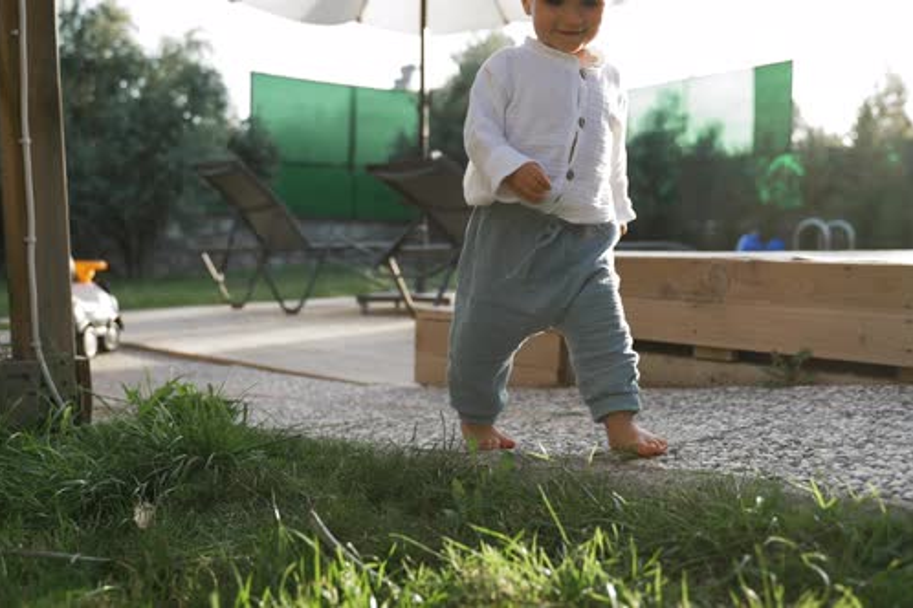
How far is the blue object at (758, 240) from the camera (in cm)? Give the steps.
Opposite edges: (735, 243), (785, 243)
Actual span ≈ 33.5 cm
Apparent span = 785 - 735 = 50 px
Focal length ≈ 1060 px
Distance = focal length * actual span / apparent span = 1060 * 33.5 / 50 = 710.2 cm
